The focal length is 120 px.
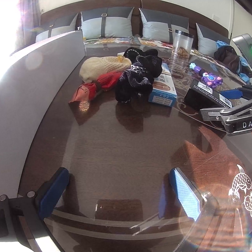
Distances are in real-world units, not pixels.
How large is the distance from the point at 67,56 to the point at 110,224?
0.309 m

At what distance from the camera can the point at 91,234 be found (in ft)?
0.231

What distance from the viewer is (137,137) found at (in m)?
0.141

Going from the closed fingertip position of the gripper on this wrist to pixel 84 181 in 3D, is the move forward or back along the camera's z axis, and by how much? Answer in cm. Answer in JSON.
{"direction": "back", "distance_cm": 2.3}

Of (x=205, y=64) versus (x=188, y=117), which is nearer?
(x=188, y=117)

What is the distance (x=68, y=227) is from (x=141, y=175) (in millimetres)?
91

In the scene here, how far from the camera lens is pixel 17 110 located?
0.310 ft

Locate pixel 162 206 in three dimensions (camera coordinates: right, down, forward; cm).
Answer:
(3.6, 7.6, 9.1)

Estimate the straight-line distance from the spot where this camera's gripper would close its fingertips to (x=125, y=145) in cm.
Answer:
2.5

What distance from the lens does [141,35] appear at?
1014 millimetres

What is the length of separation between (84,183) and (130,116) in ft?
0.335

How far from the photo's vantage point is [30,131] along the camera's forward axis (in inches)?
4.84

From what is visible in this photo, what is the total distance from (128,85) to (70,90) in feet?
0.412

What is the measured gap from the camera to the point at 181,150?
0.132 meters

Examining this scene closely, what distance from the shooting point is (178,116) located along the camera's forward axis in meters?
0.168

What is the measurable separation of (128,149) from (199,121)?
12.4 cm

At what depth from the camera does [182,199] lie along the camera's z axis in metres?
0.074

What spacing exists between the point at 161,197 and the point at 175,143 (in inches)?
2.65

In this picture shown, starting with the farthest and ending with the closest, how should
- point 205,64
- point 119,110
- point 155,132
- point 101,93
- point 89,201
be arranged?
point 205,64 → point 101,93 → point 119,110 → point 155,132 → point 89,201

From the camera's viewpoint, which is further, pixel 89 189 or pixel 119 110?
pixel 119 110

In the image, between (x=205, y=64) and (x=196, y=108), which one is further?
(x=205, y=64)

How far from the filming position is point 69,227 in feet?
0.232

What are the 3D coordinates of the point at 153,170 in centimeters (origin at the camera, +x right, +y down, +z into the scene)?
(2.8, 4.5, 11.5)

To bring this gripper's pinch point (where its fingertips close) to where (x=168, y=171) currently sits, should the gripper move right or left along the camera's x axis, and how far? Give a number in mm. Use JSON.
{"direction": "right", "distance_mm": 55}

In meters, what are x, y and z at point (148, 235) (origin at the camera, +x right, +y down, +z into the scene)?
(0.022, 0.097, 0.072)

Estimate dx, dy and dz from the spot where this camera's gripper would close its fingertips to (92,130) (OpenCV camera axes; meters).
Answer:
(-0.033, -0.038, 0.017)

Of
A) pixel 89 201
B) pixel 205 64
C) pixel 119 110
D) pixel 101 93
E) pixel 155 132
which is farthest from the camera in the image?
pixel 205 64
